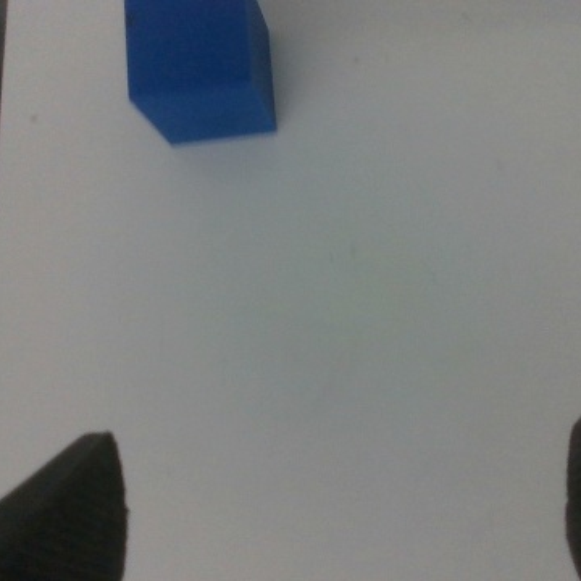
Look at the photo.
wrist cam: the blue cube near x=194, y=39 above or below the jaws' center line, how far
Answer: 0.056 m up.
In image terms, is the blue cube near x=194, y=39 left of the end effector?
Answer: Yes.
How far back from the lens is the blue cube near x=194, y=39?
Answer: 0.293 m.
